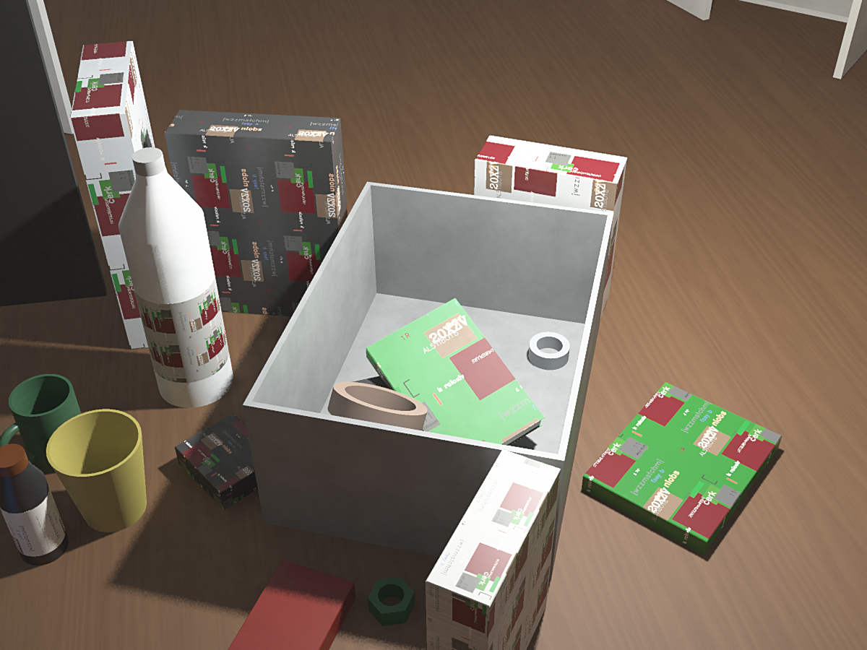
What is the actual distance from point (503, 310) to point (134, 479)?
51.8cm

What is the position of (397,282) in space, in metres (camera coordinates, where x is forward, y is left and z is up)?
(1.321, 0.047, 0.055)

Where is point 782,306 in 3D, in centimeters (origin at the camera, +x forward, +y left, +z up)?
(131.7, -45.3, 2.4)

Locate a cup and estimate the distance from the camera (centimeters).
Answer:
[97,452], 106.0 centimeters

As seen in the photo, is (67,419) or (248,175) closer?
(67,419)

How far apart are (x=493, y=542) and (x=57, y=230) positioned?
0.596 metres

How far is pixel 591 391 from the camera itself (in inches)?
47.17

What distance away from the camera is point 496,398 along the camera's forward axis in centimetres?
110.3

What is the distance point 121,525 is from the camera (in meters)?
1.040

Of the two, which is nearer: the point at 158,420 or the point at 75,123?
the point at 75,123

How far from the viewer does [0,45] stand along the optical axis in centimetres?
94.3

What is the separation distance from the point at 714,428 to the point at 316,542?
0.451 meters

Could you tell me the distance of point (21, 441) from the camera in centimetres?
114.3

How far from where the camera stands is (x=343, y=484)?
98.0 centimetres

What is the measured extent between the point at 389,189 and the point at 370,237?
0.071 m

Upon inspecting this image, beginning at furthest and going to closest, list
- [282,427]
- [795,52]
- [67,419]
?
[795,52] > [67,419] > [282,427]

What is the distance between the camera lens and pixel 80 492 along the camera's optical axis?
99.1 centimetres

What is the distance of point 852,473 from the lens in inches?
43.14
